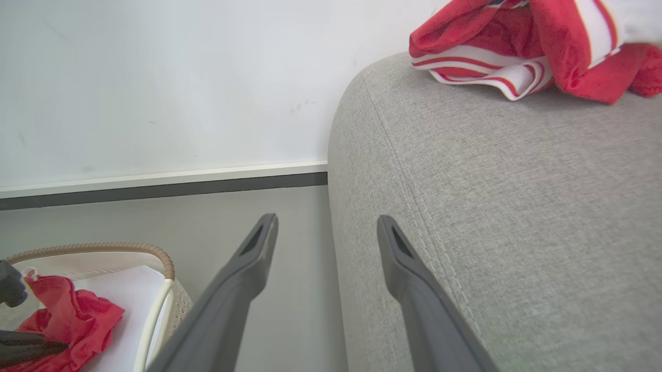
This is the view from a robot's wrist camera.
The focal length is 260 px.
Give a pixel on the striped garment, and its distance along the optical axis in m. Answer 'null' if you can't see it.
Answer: (517, 57), 0.180 meters
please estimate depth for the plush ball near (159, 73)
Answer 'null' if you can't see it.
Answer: null
